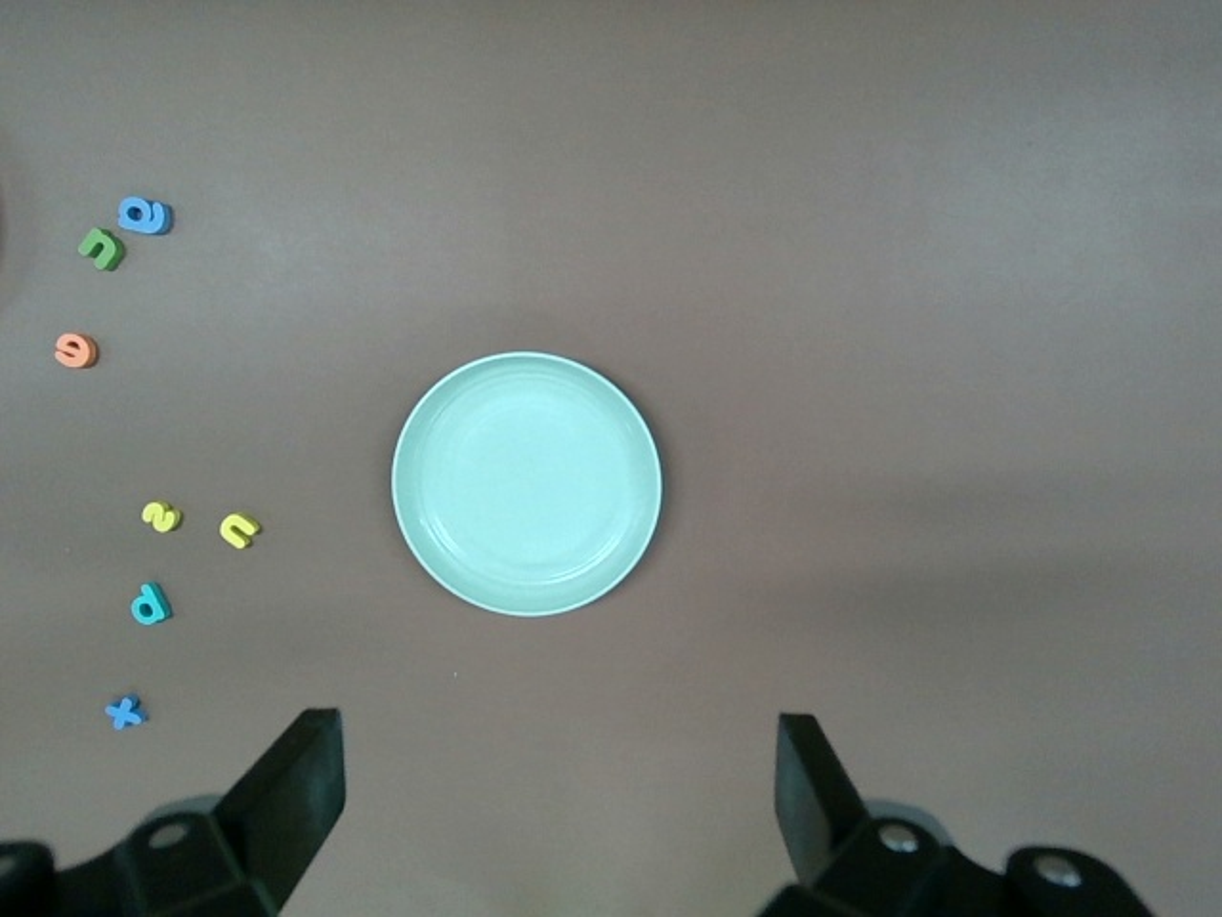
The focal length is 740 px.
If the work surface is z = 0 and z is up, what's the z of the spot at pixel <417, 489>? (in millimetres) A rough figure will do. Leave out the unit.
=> 16
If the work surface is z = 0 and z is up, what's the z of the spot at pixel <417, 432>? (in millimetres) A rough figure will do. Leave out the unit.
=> 22
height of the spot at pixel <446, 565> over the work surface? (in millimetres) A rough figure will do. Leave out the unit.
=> 17
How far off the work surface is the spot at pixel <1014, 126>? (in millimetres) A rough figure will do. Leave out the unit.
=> 0
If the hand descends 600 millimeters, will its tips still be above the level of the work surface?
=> no
